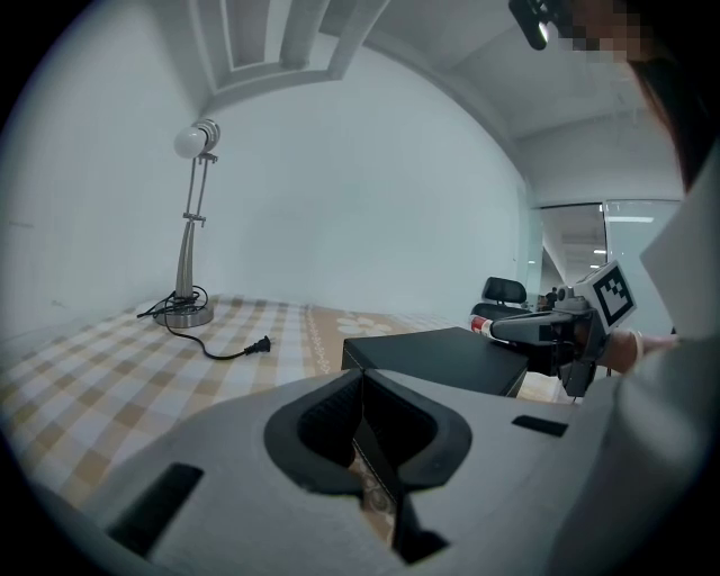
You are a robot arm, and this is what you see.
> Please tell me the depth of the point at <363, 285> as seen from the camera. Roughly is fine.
27 in
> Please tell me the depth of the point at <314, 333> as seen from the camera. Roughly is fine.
16 in
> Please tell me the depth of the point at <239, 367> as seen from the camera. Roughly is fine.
8 in
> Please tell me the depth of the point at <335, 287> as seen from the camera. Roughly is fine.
26 in
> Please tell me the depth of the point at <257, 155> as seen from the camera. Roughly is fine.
18 in
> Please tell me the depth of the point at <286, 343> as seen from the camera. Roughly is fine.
13 in
